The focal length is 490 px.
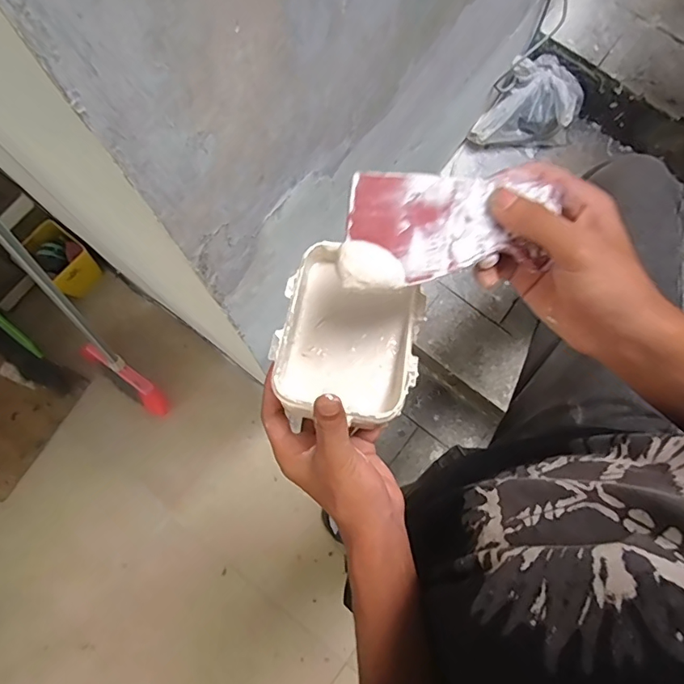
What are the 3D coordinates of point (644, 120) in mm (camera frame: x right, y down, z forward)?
(596, -435, 956)

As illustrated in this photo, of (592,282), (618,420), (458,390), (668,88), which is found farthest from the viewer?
(458,390)

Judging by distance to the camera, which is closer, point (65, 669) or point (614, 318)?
point (614, 318)

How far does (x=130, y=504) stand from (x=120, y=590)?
223 mm

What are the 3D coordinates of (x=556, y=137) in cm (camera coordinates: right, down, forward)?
(46.1, -43.8, 104.3)

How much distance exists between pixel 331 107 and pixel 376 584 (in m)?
0.397

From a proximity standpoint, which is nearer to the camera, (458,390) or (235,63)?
(235,63)

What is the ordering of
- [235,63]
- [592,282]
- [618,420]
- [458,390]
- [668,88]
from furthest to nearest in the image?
1. [458,390]
2. [668,88]
3. [618,420]
4. [235,63]
5. [592,282]

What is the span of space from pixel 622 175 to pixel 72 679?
1.607 metres

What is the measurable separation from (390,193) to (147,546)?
52.11 inches

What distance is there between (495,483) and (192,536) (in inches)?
46.96

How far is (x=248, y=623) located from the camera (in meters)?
1.283

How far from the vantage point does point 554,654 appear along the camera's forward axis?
0.629 feet

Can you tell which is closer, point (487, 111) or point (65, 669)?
point (487, 111)

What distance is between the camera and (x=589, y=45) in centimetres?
93.1

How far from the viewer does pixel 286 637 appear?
124.8cm

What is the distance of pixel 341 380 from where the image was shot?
37.2cm

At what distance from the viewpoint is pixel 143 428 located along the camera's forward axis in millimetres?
1380

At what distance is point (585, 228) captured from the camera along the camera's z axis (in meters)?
0.282

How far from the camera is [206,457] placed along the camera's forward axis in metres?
1.411

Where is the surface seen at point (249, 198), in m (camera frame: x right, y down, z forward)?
(-0.080, -0.123, 0.418)

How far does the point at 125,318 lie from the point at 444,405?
94.7 cm

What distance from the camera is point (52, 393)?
55.54 inches
